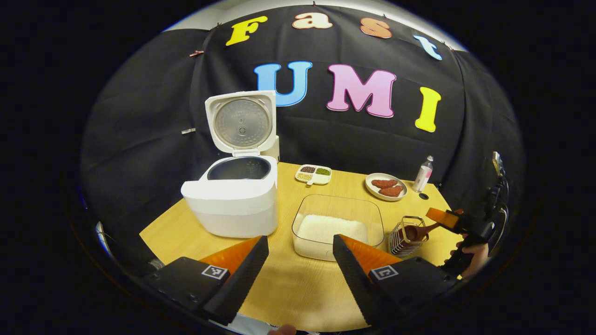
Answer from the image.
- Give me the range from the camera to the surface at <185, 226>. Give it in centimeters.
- 35.8 cm from the camera.
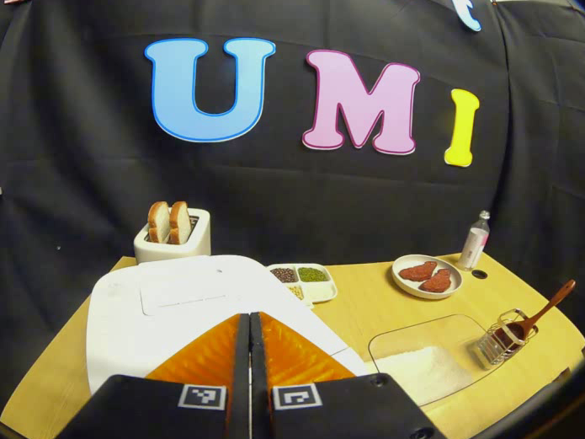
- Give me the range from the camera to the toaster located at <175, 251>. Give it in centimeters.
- 41.6 cm from the camera.
